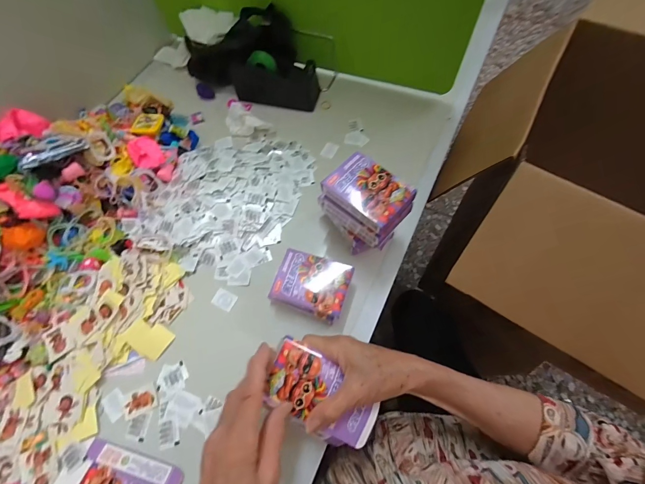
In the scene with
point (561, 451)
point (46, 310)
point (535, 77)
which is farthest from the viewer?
point (535, 77)

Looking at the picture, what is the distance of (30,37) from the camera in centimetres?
53.3

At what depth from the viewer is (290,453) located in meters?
0.35

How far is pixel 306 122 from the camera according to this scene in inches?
22.16

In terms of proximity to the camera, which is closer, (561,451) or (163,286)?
(561,451)

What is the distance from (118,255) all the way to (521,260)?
55.6cm

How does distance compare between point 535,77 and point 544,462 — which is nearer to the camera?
point 544,462

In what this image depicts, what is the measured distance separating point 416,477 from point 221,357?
0.25m

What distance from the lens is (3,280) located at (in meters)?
0.41

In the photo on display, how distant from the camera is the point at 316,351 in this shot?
31.6cm

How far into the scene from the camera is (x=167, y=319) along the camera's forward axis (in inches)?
16.28

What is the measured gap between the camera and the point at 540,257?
36.9 cm

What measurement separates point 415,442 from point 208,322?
11.62 inches

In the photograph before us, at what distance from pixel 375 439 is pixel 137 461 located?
27.6 cm

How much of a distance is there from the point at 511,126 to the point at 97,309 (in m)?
0.60

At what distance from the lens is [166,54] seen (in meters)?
0.65

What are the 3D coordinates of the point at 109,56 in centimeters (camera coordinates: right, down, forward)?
(-43.1, -37.5, 62.3)

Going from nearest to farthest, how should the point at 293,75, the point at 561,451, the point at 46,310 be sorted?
1. the point at 561,451
2. the point at 46,310
3. the point at 293,75

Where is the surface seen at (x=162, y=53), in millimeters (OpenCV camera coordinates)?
(-338, -397, 649)

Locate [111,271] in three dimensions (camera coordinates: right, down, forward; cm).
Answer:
(-29.2, 4.0, 42.6)

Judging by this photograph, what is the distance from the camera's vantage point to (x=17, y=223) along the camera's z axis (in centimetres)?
40.9

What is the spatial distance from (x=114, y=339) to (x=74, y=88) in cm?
51.2

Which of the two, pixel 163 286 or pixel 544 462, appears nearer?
pixel 544 462
